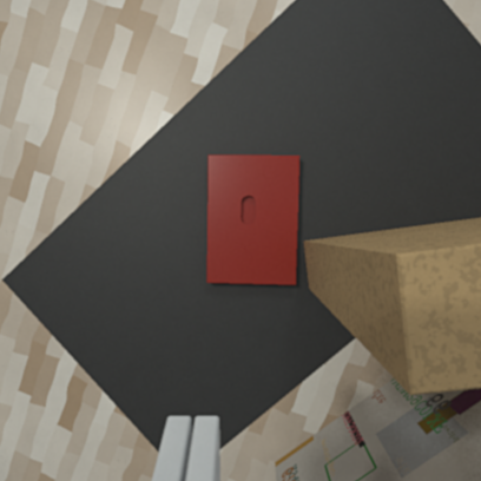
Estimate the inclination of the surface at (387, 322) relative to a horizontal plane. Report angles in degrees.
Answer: roughly 90°
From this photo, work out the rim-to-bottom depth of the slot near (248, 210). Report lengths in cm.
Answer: roughly 0.5 centimetres
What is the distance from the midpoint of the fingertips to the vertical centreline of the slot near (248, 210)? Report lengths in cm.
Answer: roughly 6.9 centimetres
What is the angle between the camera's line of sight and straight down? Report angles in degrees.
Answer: roughly 3°
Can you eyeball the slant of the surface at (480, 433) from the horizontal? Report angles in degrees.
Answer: roughly 90°
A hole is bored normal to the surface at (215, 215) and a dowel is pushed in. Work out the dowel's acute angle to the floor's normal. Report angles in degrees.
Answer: roughly 0°
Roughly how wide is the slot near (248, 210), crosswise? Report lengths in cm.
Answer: roughly 1.2 centimetres
